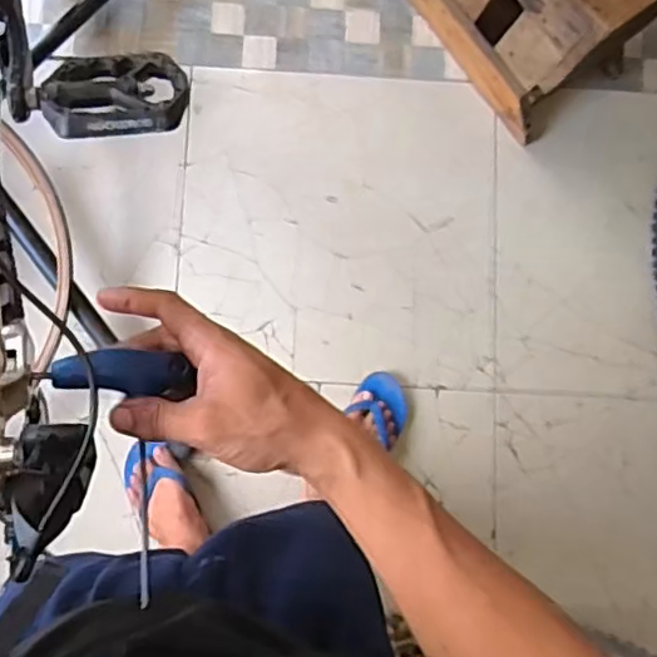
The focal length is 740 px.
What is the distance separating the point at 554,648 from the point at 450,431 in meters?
0.991

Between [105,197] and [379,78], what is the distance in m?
0.565

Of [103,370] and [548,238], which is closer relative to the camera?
[103,370]

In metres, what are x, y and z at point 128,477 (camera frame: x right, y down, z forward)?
(-0.345, 0.254, 1.271)

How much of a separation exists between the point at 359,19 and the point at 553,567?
1.071 meters

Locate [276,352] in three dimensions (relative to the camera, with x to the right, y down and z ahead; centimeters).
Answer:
(-9.7, 4.2, 135.2)

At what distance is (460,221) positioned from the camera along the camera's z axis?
56.41 inches

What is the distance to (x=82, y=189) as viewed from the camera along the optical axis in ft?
4.184

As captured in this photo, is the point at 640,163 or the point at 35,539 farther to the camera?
the point at 640,163

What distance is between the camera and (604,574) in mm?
1365

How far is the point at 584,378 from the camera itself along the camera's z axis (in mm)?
1372

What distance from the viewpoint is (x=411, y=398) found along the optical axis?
138.2 centimetres

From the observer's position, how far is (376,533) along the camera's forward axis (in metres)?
0.422

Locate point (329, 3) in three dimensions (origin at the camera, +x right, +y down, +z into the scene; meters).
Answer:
(0.001, -0.642, 1.425)

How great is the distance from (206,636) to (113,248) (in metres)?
0.968

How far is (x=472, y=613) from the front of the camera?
15.95 inches

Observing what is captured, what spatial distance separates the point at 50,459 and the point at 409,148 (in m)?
1.109

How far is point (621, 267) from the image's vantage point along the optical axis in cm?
150.8

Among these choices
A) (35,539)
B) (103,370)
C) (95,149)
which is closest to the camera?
(35,539)

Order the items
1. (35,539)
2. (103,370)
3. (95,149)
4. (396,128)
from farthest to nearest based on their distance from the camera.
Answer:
(396,128) > (95,149) > (103,370) > (35,539)

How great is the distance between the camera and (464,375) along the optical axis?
1407 mm

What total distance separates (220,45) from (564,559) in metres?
1.117
